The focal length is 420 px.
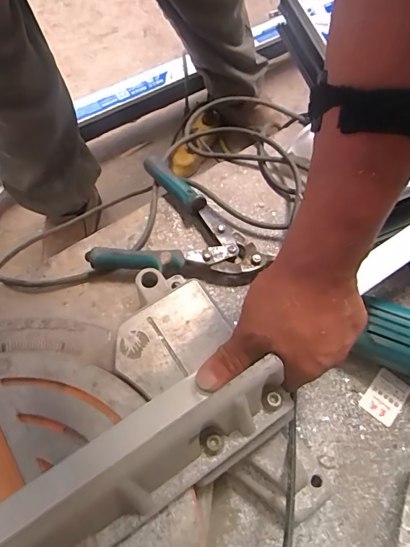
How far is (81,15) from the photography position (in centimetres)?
109.8

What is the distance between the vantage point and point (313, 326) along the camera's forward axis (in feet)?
0.903

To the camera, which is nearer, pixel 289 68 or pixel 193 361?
pixel 193 361

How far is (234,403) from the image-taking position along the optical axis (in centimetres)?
27.3

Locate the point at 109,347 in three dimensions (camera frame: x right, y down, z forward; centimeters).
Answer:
(-8.4, 6.5, 36.8)

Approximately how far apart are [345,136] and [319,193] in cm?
3.5

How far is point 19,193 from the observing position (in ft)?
2.249

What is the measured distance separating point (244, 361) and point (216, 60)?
0.630 metres

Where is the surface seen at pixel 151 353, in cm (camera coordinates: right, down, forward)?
(-4.4, 6.6, 34.4)

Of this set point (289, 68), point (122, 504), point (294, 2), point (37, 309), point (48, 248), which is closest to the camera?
point (122, 504)

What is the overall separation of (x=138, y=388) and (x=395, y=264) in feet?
0.954

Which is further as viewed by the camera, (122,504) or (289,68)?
(289,68)

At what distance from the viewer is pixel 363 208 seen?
234 millimetres

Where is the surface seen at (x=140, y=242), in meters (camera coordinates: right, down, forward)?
(-0.073, -0.036, 0.474)

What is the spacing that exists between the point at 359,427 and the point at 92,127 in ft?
2.490

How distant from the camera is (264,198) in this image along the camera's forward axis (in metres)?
0.505

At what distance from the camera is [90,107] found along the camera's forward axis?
82.4 cm

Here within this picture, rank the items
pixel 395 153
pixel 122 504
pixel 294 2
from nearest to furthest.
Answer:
pixel 395 153
pixel 122 504
pixel 294 2

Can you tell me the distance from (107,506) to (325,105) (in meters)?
0.277

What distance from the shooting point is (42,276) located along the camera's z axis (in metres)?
0.458

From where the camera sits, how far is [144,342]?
13.70 inches

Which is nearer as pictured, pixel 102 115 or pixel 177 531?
pixel 177 531

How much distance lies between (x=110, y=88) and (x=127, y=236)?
1.577 feet
